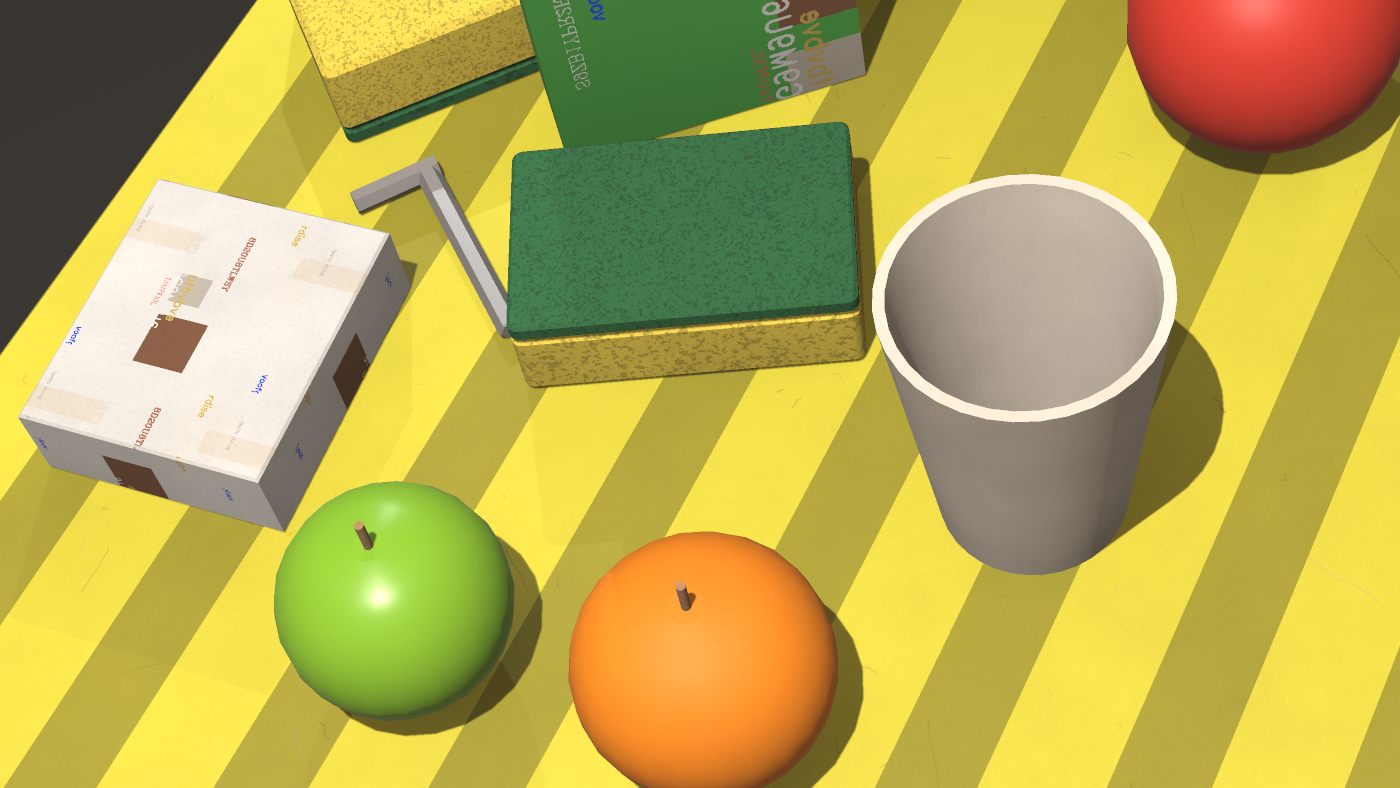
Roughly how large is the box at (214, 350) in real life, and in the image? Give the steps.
Physical size ≈ 9.1 cm
Opposite edges: (142, 491), (288, 209)
Size in the image = √((288 - 142)² + (491 - 209)²) = 318 px
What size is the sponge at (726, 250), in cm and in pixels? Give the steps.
Physical size ≈ 9.8 cm
Opposite edges: (508, 269), (859, 239)
Size in the image = √((859 - 508)² + (269 - 239)²) = 352 px
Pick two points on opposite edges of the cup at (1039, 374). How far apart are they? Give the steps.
Physical size ≈ 6.8 cm
Opposite edges: (878, 335), (1152, 403)
Size in the image = √((1152 - 878)² + (403 - 335)²) = 282 px
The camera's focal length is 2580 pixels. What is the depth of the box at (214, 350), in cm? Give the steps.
Depth = focal length × physical size / size in the image = 2580 × 9.1 / 318 = 73.8 cm
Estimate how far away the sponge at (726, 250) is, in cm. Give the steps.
Depth = focal length × physical size / size in the image = 2580 × 9.8 / 352 = 71.8 cm
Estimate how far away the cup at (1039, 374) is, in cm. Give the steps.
Depth = focal length × physical size / size in the image = 2580 × 6.8 / 282 = 62.2 cm
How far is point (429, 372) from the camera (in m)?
0.739
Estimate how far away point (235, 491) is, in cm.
70.3
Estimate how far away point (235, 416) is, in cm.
70.5
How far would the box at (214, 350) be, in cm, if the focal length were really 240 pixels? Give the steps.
Depth = focal length × physical size / size in the image = 240 × 9.1 / 318 = 6.9 cm
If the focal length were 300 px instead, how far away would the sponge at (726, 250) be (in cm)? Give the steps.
Depth = focal length × physical size / size in the image = 300 × 9.8 / 352 = 8.4 cm
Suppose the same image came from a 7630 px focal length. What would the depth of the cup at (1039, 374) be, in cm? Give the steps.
Depth = focal length × physical size / size in the image = 7630 × 6.8 / 282 = 184.0 cm
